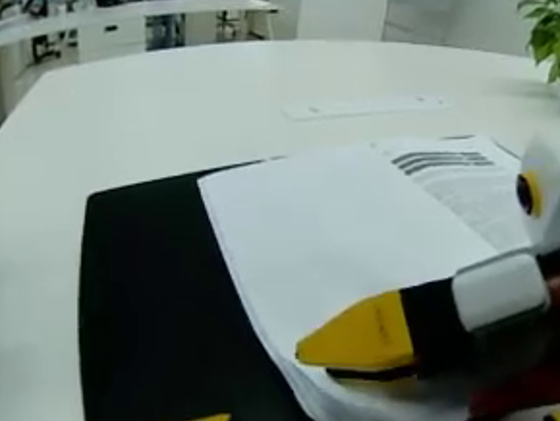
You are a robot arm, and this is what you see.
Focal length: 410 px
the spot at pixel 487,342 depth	0.136 m.
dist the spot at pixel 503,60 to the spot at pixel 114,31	1.941 m.
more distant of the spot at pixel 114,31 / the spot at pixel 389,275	The spot at pixel 114,31.
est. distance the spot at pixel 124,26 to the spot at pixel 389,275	2.258 m.
